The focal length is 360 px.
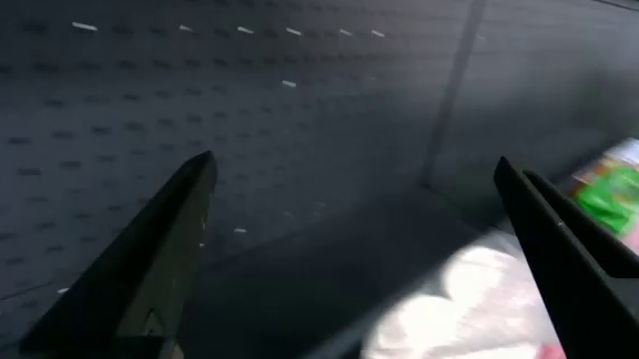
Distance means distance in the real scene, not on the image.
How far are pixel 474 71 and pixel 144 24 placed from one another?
0.493 meters

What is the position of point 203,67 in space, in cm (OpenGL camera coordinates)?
(-10.2, 9.9, -32.6)

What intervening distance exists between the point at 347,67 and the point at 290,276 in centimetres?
26.1

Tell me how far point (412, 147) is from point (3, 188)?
0.520 m

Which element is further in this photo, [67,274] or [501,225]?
[501,225]

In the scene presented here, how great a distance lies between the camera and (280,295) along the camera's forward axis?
401 mm

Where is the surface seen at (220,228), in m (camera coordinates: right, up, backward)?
(-0.109, -0.055, -0.403)

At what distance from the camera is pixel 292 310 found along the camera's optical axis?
0.386 metres

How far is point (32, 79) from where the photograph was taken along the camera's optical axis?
0.821 feet

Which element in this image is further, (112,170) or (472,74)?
(472,74)

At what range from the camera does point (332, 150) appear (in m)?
0.483

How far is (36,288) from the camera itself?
29.8 centimetres

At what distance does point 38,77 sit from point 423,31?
42.9 cm

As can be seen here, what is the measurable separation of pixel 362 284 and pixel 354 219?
13.5 centimetres

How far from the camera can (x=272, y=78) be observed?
381 mm

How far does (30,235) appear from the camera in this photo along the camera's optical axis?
0.281m

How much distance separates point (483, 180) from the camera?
2.372ft

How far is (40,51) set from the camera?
0.249 meters

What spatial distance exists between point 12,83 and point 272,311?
0.287 m

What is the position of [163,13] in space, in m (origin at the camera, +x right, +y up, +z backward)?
(-0.121, 0.129, -0.288)
